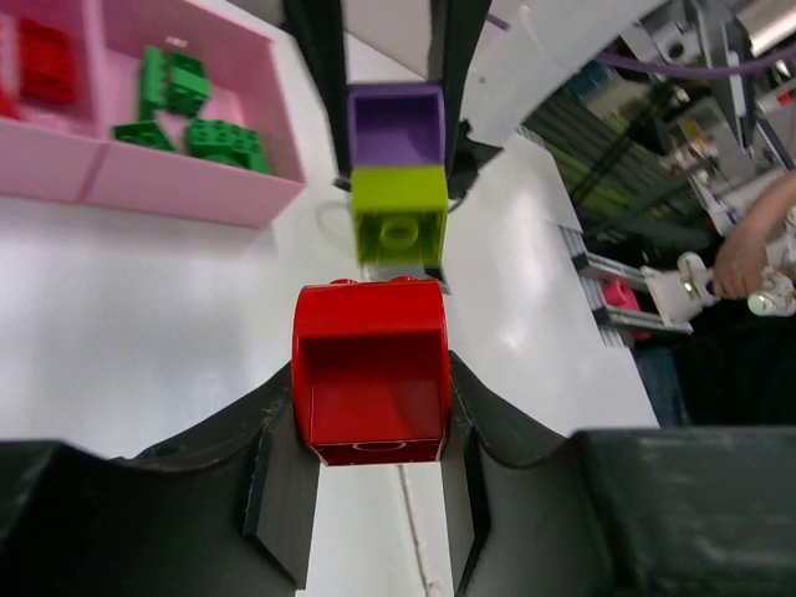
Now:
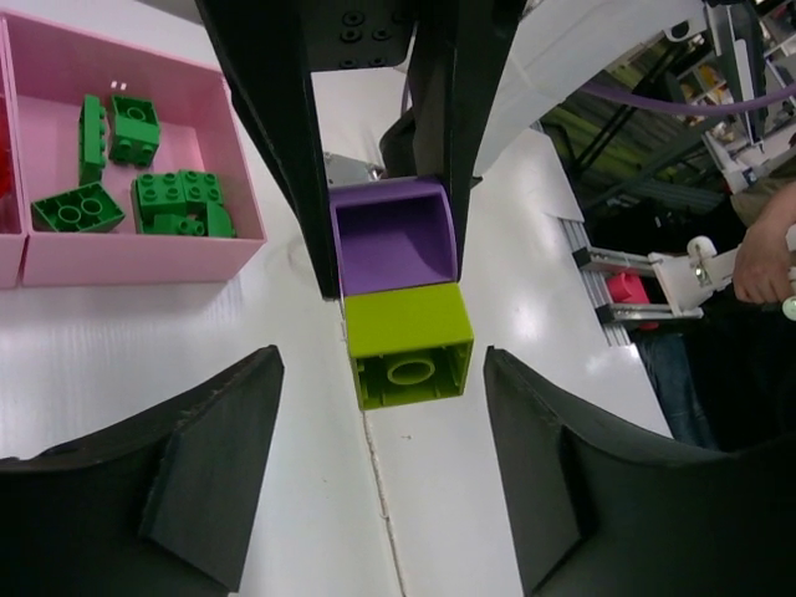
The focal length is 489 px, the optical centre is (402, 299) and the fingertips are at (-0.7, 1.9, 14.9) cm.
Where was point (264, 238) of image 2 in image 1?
[301, 181]
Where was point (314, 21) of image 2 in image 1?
out of view
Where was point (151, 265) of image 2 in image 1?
[200, 196]
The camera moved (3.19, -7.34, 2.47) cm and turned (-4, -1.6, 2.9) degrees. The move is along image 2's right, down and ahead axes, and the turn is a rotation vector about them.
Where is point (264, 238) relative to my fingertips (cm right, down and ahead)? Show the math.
Same point in image 1: (301, 181)
Lens distortion: small
Without the rotation = (301, 181) rotated by (4, 1.6, -2.9) degrees = (307, 150)
Shift in y = 150 - 238 = -88 px
Pixels from centre = 150 - 299 = -149 px
Depth = (focal length · move down - pixels from centre · move ahead) / shift = (489 · (-7.34) - (-149) · 2.47) / (-88) = (-3589.26 - (-368.03)) / (-88) = -3221.23 / (-88) = 36.6 cm
Right of the camera = (x - centre x) · depth / focal length = (264 - 402) · 36.6 / 489 = -10.3 cm
Down from the camera = (y - centre y) · depth / focal length = (238 - 299) · 36.6 / 489 = -4.6 cm
From the fingertips = (right, down, depth) - fingertips = (-10.3, -4.6, 36.6) - (-0.7, 1.9, 14.9) = (-9.6, -6.5, 21.7) cm
Would the fingertips close on that exact spot? no
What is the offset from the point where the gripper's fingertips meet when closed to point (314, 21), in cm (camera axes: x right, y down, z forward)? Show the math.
Same point in image 1: out of view, so can't triangulate
Depth by eye ≈ 14.1 cm
Right of the camera = (x - centre x) · depth / focal length = (314 - 402) · 14.1 / 489 = -2.5 cm
Down from the camera = (y - centre y) · depth / focal length = (21 - 299) · 14.1 / 489 = -8.0 cm
From the fingertips = (right, down, depth) - fingertips = (-2.5, -8.0, 14.1) - (-0.7, 1.9, 14.9) = (-1.8, -9.9, -0.8) cm
Would the fingertips close on that exact spot? no
